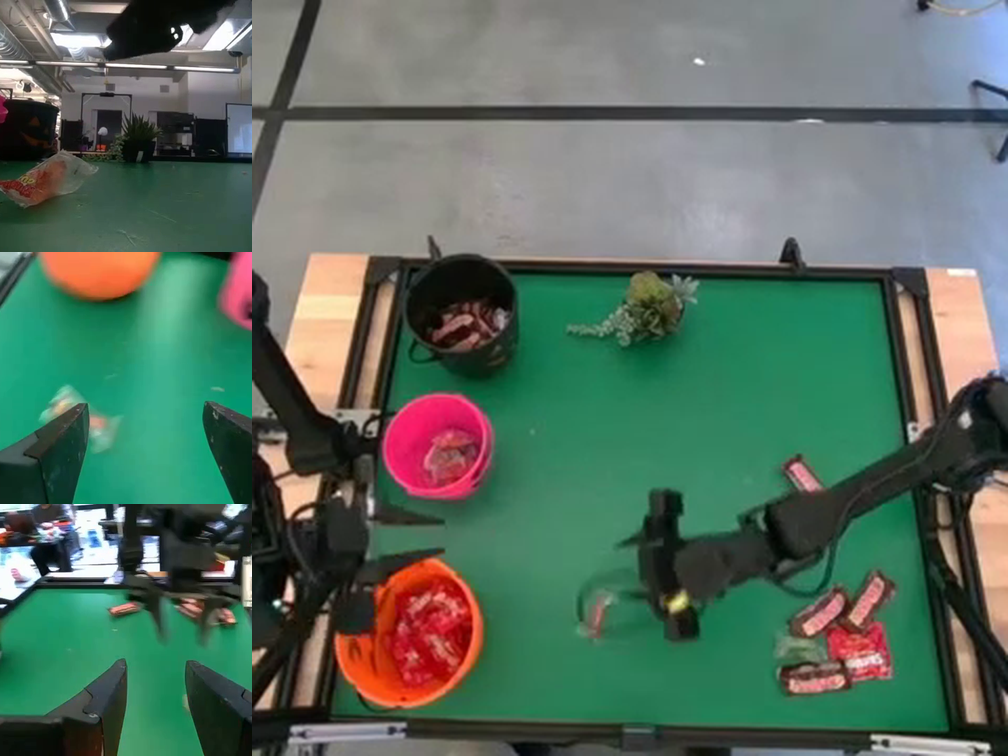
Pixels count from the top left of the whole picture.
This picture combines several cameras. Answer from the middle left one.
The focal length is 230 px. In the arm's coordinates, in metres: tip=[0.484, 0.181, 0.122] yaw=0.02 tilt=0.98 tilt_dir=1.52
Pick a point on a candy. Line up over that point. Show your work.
Candy: pixel (98, 422)
Spot straight below the gripper: (121, 471)
Gap right in the image ≈ -0.023 m
Gap up in the image ≈ 0.045 m
Image right, in the arm's axes = (cos(yaw), sin(yaw)) = (cos(0.02), sin(0.02)) = (1.000, 0.020)
Image up, in the arm's axes = (-sin(yaw), cos(yaw)) = (-0.020, 1.000)
Move = gap right × image right + gap up × image up = -0.023 × (1.000, 0.020) + 0.045 × (-0.020, 1.000) = (-0.024, 0.045) m
New position = tip + move = (0.484, 0.181) + (-0.024, 0.045) = (0.460, 0.226) m
Length of the move = √((-0.024)² + 0.045²) = 0.051 m
Lined up before moving (within 0.02 m)? 0.051 ≥ 0.02, so no
